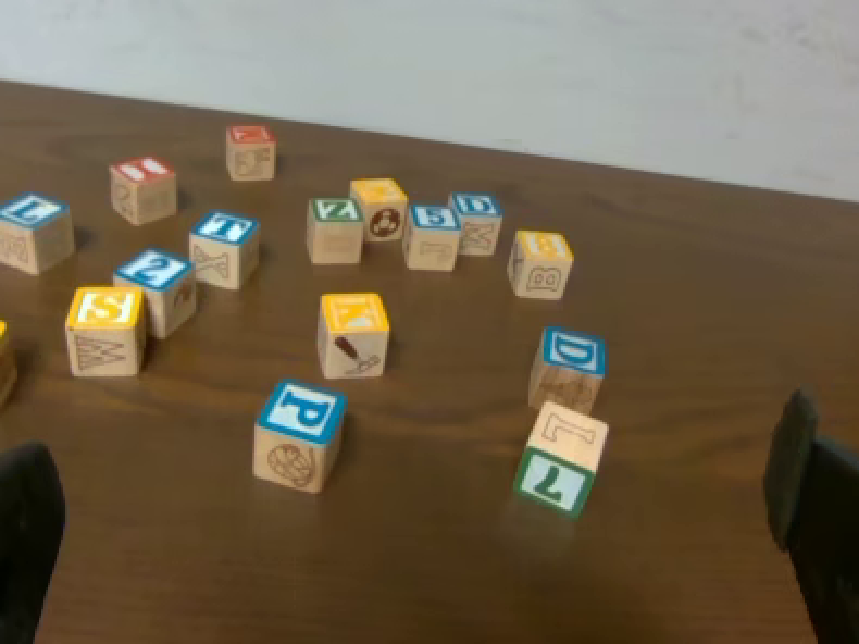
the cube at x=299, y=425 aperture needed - 3.3 cm
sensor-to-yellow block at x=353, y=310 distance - 34.6 cm
